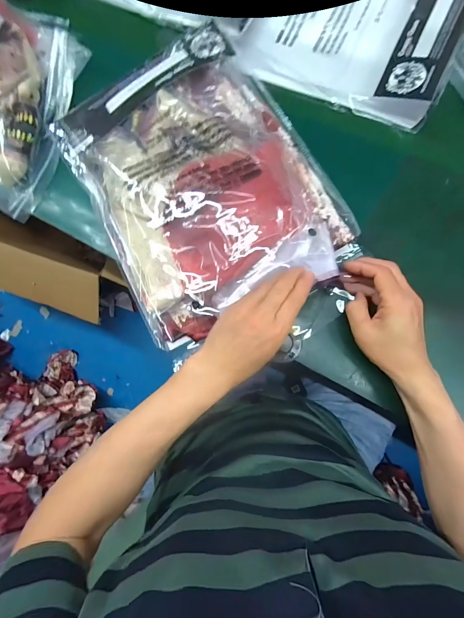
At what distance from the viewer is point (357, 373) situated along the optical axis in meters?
0.381

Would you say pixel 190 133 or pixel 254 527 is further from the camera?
pixel 190 133

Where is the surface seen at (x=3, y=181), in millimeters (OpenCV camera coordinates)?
(-371, -208, 467)

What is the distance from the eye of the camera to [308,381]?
576 mm

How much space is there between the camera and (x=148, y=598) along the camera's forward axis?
7.05 inches

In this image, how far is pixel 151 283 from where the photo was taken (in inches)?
14.83

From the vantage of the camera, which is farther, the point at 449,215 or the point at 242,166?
the point at 449,215

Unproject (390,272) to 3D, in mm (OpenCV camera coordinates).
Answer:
(178, -41, 322)

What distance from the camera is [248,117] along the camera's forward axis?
39.5cm

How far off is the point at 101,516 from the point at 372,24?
0.761 meters

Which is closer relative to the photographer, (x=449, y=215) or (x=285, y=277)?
(x=285, y=277)

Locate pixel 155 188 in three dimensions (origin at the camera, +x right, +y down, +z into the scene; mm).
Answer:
(-99, -156, 370)

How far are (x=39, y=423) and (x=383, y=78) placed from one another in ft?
4.023

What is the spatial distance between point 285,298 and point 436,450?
227mm

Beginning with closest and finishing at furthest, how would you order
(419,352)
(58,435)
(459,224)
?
(419,352) → (459,224) → (58,435)

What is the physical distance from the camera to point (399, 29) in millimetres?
428

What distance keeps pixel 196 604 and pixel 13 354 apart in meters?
1.427

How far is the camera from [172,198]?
36.4 centimetres

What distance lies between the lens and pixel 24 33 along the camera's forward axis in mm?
502

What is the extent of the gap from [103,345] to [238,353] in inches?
43.06

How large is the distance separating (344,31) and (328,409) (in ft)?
2.042

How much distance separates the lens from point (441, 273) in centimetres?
40.3

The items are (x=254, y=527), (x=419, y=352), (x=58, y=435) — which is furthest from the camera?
(x=58, y=435)
